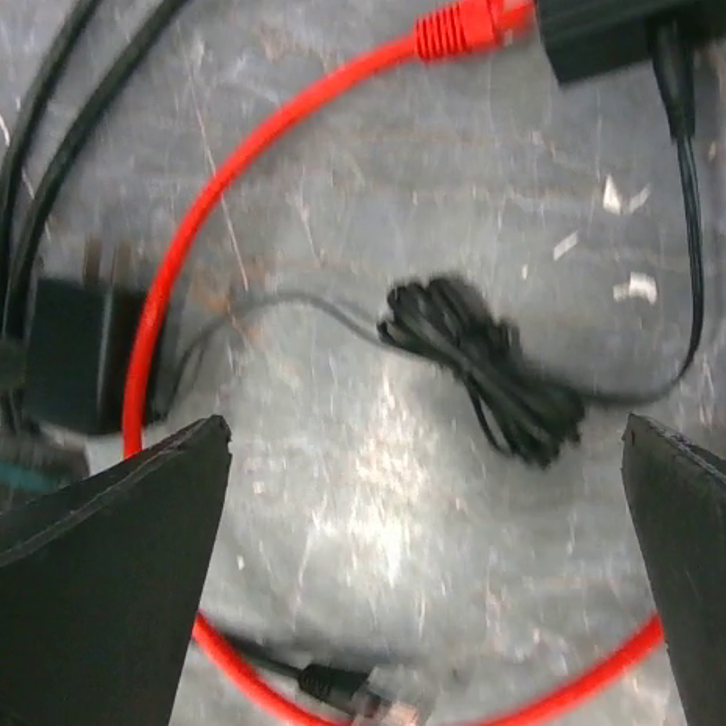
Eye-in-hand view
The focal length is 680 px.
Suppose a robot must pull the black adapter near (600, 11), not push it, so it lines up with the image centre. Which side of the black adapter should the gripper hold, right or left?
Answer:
left
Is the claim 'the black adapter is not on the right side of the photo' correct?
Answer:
no
